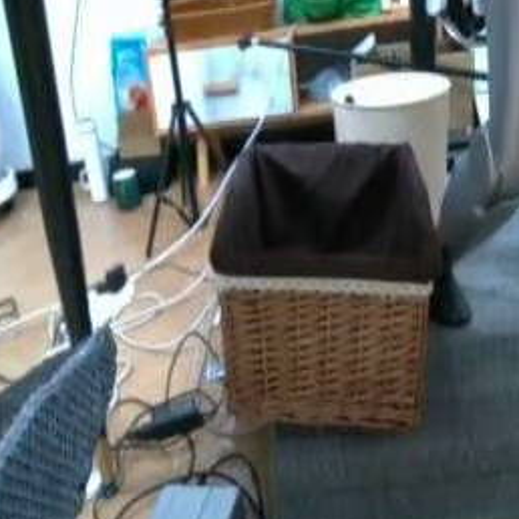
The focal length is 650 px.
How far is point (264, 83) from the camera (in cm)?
222.2
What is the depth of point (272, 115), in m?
2.263
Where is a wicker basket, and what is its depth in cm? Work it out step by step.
Location: (320, 349)
Edge pixels: (224, 347), (425, 357)
Size in pixels = √((425 - 224)² + (357 - 347)²) = 201 px
Physical size ≈ 29.2 cm
Distance from the camera = focal length × physical size / size in pixels = 650 × 29.2 / 201 = 94.4 cm
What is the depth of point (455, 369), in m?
1.105
